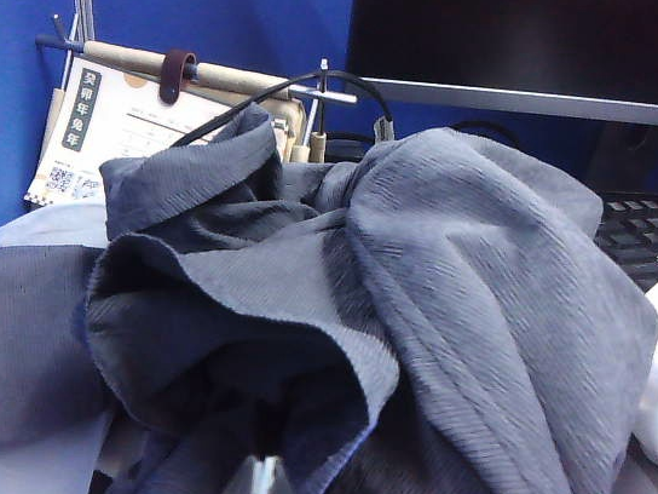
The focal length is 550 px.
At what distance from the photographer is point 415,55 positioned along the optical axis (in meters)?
0.419

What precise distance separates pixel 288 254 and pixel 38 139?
0.287 m

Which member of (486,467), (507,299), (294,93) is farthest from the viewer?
(294,93)

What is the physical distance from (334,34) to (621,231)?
31.3cm

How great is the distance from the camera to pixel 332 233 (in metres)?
0.264

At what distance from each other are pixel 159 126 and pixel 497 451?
1.067 ft

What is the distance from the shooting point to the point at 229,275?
8.44 inches

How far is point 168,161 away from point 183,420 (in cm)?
10.8

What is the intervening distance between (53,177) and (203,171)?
0.234m

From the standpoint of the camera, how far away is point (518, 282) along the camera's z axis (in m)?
0.196

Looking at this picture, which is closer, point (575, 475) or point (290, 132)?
point (575, 475)

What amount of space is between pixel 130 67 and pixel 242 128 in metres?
0.188

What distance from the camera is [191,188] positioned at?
22.9cm

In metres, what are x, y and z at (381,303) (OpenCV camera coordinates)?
(0.020, 0.021, 0.205)

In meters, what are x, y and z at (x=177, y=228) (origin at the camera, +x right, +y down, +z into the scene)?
(-0.067, -0.008, 0.239)

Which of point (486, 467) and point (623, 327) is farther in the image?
point (623, 327)

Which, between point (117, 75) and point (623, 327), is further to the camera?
point (117, 75)

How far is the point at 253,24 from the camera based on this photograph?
0.525 metres

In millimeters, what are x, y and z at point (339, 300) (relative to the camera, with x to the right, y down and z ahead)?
(4, 23, 229)

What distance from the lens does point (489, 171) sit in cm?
21.9

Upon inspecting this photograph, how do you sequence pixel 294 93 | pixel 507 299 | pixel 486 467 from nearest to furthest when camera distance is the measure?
1. pixel 486 467
2. pixel 507 299
3. pixel 294 93

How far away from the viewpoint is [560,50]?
0.422 meters

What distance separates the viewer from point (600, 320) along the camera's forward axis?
18.6 centimetres
